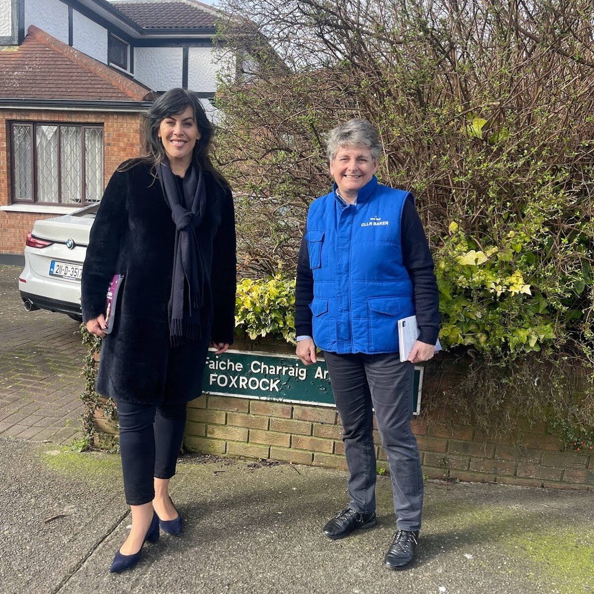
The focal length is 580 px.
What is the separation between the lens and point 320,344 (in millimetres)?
2555

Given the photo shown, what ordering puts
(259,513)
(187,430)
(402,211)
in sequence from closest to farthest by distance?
(402,211) → (259,513) → (187,430)

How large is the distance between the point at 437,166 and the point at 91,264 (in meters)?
2.03

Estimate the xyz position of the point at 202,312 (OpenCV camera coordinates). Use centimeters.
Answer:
(-42, 7, 256)

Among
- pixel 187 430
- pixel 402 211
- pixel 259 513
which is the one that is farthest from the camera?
pixel 187 430

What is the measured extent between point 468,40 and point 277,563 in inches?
122

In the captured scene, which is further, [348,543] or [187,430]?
[187,430]

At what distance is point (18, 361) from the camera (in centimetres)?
536

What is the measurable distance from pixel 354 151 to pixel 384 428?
1160 millimetres

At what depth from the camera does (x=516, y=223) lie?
3.26m

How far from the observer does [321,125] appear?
12.2 ft

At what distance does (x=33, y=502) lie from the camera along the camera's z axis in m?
2.94

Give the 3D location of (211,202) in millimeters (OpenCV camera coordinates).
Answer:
(-377, -419, 2582)

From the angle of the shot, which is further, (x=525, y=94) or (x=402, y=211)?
(x=525, y=94)

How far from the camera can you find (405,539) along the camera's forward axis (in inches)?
98.0

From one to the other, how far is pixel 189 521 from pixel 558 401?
1.99 m

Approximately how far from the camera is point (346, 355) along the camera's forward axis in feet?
8.29

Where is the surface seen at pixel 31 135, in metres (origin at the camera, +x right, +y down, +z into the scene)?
(-5.85, -3.56, 12.85)

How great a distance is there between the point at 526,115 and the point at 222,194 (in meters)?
1.80

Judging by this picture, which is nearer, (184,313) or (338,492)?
(184,313)

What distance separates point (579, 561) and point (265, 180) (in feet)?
9.05

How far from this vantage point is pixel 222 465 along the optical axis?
3373 mm

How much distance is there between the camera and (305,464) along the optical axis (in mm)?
3393
